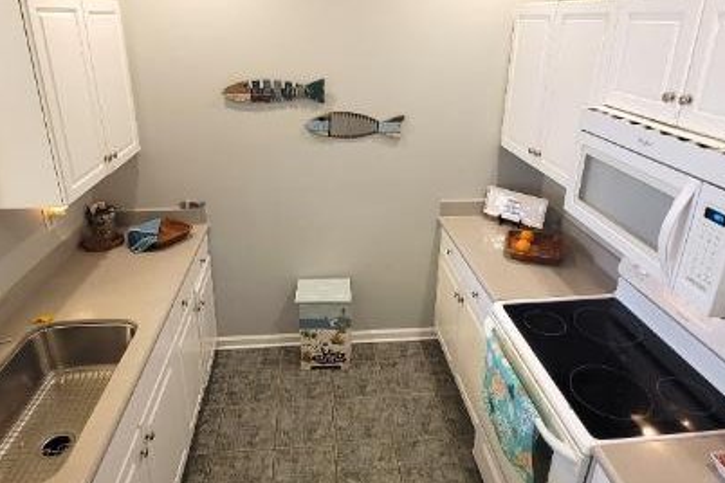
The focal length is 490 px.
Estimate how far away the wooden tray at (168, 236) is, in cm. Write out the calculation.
Edge pixels: (150, 250), (191, 225)
Physical size ≈ 25.3 cm
Size in pixels = √((191 - 150)² + (250 - 225)²) = 48 px
Distance = focal length × physical size / size in pixels = 490 × 25.3 / 48 = 258.3 cm
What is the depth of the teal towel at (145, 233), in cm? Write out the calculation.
Edge pixels: (125, 235), (159, 235)
Physical size ≈ 16.8 cm
Size in pixels = 159 - 125 = 34 px
Distance = focal length × physical size / size in pixels = 490 × 16.8 / 34 = 242.1 cm
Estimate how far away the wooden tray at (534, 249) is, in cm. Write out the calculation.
Edge pixels: (504, 243), (564, 250)
Physical size ≈ 28.4 cm
Size in pixels = √((564 - 504)² + (250 - 243)²) = 60 px
Distance = focal length × physical size / size in pixels = 490 × 28.4 / 60 = 231.9 cm
